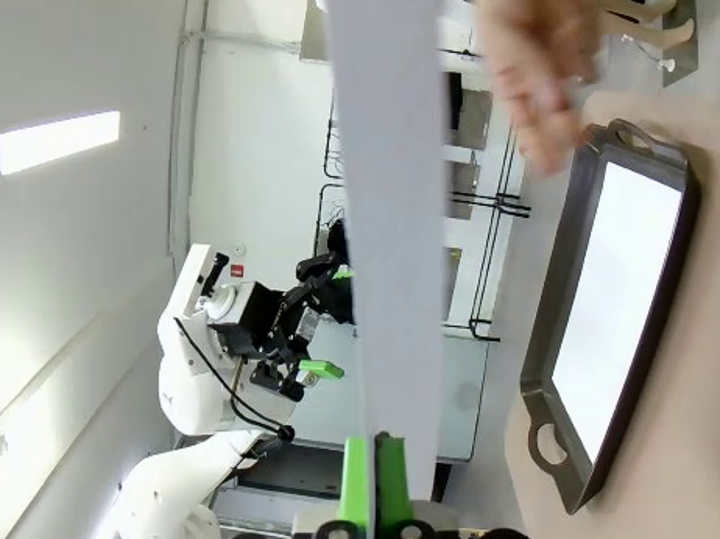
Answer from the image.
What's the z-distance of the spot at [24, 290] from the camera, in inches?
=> 92.4 inches
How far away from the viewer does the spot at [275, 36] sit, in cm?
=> 412.6 centimeters
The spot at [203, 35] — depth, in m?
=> 4.132 meters
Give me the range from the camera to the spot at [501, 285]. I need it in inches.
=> 190.4 inches
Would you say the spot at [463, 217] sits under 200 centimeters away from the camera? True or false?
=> False
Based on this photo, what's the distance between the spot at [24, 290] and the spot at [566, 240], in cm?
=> 248.9 centimeters
